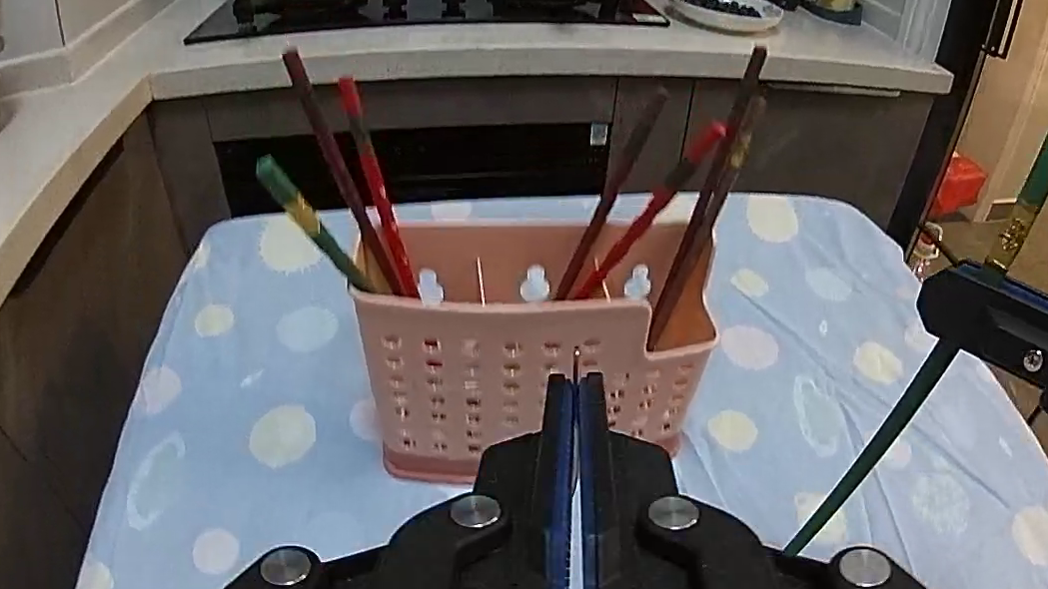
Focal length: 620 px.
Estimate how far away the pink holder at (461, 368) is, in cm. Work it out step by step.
Actual span ≈ 17.6 cm
Edge pixels: (366, 354), (713, 348)
Span in the image = √((713 - 366)² + (354 - 348)²) = 347 px
Depth = focal length · actual span / span in the image = 620 · 17.6 / 347 = 31.4 cm
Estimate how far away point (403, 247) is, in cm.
31.1
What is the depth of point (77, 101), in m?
0.60
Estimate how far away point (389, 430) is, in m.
0.32
